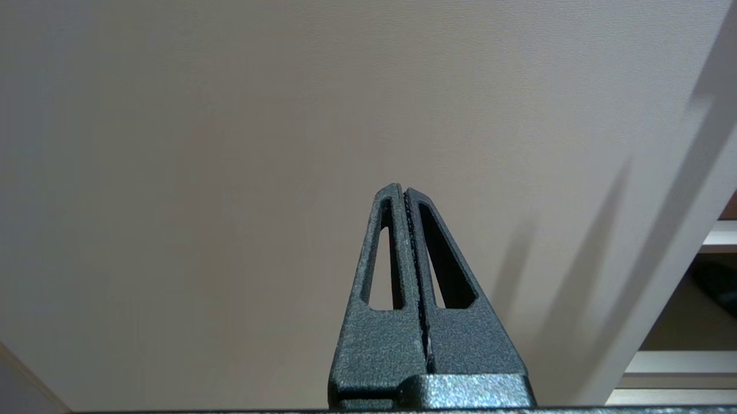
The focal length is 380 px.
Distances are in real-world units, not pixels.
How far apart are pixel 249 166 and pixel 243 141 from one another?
0.027 m

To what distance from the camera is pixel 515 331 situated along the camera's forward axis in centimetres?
51.8

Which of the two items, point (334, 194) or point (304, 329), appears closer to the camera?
point (334, 194)

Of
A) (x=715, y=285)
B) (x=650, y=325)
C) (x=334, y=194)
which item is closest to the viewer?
(x=334, y=194)

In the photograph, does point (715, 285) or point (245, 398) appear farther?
point (715, 285)

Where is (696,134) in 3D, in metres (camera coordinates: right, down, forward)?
(0.322, -0.076, 0.364)

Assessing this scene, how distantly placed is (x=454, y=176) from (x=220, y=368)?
477 mm

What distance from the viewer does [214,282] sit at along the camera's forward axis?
18.83 inches

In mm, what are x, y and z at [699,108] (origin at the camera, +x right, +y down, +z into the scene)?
(312, -98, 350)

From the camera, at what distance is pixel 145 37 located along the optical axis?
319 mm

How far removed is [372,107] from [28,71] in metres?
0.316

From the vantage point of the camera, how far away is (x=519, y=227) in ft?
1.384

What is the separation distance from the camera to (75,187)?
0.404 metres

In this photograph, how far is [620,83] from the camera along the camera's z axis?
337mm

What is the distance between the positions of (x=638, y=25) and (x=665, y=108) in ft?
0.293

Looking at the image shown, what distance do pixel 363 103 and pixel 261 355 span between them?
1.382ft

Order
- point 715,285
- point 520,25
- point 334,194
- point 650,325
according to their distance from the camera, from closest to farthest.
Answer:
point 520,25 < point 334,194 < point 650,325 < point 715,285

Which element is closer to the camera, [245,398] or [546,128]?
[546,128]

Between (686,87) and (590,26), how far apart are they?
0.117 metres

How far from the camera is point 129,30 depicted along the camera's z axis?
0.316m

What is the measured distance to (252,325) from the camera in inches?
20.74

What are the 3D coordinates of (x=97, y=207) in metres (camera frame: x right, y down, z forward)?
(-0.307, -0.006, 0.418)

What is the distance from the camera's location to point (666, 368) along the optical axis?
77.1 cm
